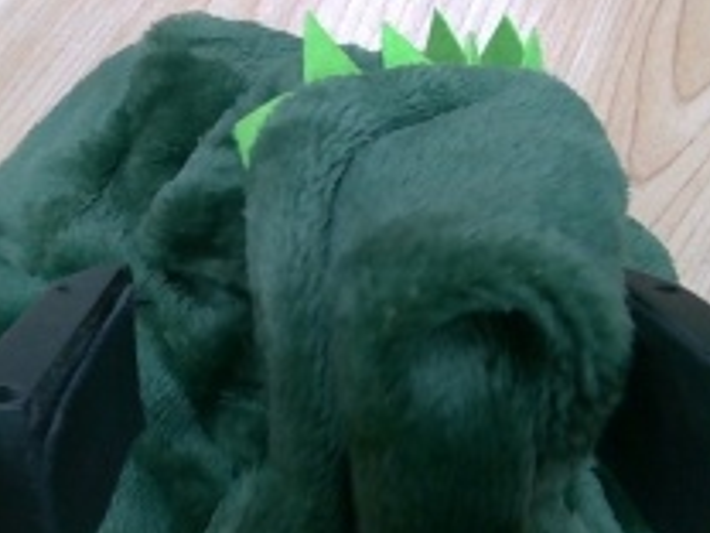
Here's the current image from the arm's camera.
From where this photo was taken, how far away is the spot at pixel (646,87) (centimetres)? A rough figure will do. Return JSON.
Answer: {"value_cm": 21}
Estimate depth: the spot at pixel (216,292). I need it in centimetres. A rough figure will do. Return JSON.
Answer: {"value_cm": 12}
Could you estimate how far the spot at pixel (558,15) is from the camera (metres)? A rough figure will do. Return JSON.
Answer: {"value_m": 0.21}
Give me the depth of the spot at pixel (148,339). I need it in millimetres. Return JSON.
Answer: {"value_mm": 125}
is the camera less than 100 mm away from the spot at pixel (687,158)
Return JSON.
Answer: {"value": false}
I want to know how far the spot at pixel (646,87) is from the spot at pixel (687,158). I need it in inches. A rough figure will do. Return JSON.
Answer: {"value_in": 1}
